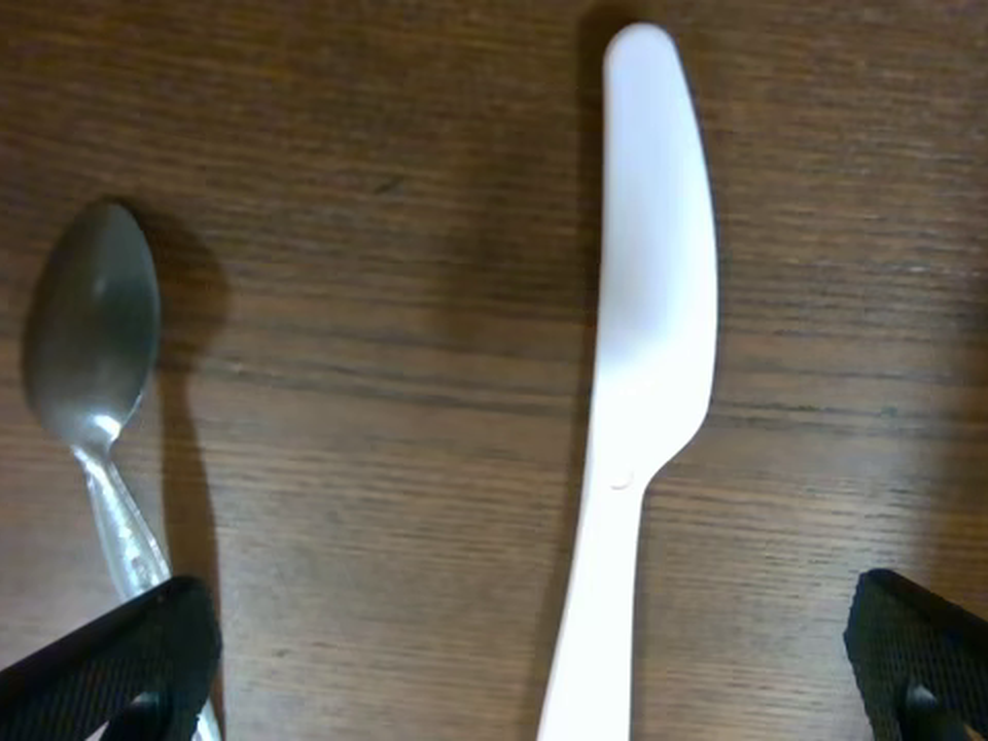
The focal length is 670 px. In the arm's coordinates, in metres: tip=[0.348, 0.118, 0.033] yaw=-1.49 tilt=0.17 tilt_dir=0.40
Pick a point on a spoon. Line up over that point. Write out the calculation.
Spoon: pixel (93, 320)
Spot straight below the gripper: (545, 476)
Offset right in the picture ≈ -0.079 m
Offset up in the picture ≈ 0.035 m
Picture right, in the arm's axes = (cos(yaw), sin(yaw)) = (cos(-1.49), sin(-1.49)) = (0.081, -0.997)
Picture up, in the arm's axes = (-sin(yaw), cos(yaw)) = (0.997, 0.081)
Move = offset right * picture right + offset up * picture up = -0.079 * (0.081, -0.997) + 0.035 * (0.997, 0.081) = (0.028, 0.082) m
Target = tip + move = (0.348, 0.118) + (0.028, 0.082) = (0.376, 0.200) m
Length of the move = sqrt(0.028^2 + 0.082^2) = 0.087 m
Lined up before moving (within 0.02 m)? 0.087 >= 0.02, so no
